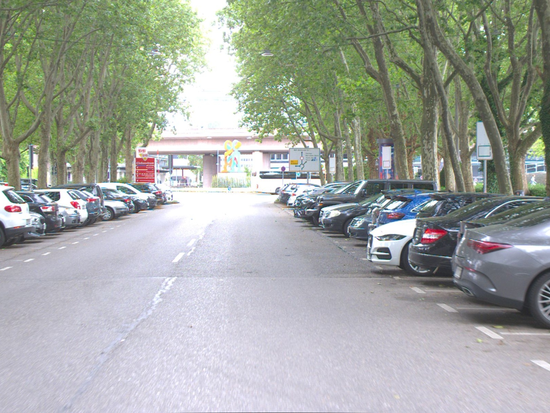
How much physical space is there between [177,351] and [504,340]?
3399mm

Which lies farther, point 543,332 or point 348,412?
point 543,332

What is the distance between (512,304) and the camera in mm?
12763

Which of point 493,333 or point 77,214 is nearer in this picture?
point 493,333

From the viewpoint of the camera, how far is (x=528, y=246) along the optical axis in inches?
505

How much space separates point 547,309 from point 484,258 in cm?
87

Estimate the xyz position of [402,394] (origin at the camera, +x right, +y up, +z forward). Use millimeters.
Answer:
(936, -1375, 8672)

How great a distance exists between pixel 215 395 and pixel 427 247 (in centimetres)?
992

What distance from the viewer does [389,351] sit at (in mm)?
10973

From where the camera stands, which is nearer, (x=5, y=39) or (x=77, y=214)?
(x=77, y=214)

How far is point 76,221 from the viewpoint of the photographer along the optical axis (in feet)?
127

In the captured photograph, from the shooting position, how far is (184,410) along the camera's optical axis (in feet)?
26.2

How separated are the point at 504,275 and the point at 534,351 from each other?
64.3 inches

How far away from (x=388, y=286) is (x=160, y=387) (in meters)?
9.46

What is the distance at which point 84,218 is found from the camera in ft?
133

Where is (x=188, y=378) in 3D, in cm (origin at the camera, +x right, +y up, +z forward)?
(-68, -134, 930)

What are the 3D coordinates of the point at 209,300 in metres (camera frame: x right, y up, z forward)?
(-0.87, -1.24, 15.71)

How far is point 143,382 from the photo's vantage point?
905 cm

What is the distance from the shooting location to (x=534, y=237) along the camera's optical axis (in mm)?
12861

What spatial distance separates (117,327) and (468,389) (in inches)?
192

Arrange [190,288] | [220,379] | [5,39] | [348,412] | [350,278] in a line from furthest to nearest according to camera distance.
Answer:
[5,39], [350,278], [190,288], [220,379], [348,412]

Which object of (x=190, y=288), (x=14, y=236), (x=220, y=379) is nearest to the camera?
(x=220, y=379)

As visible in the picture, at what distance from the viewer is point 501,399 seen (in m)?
8.61
